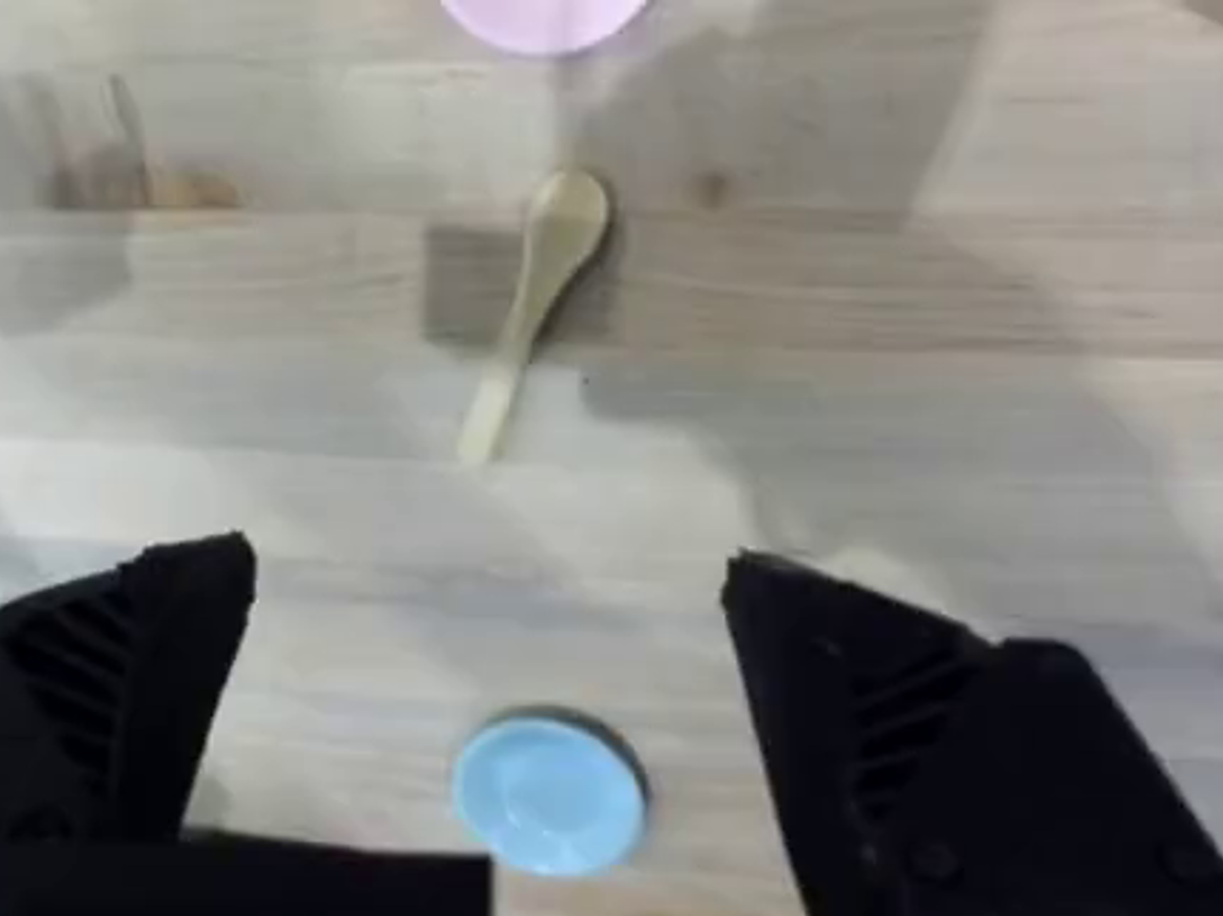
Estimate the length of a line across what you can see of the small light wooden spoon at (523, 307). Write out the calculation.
Physical size ≈ 10.4 cm
Endpoints: (458, 439), (590, 175)
Size in pixels = √((590 − 458)² + (439 − 175)²) = 295 px
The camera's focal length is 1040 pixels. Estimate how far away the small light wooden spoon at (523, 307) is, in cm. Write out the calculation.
Depth = focal length × physical size / size in pixels = 1040 × 10.4 / 295 = 36.7 cm
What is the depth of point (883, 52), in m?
0.30
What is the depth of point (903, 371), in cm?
33.7
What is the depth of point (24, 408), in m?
0.42
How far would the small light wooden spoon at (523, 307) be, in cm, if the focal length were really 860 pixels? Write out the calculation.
Depth = focal length × physical size / size in pixels = 860 × 10.4 / 295 = 30.3 cm
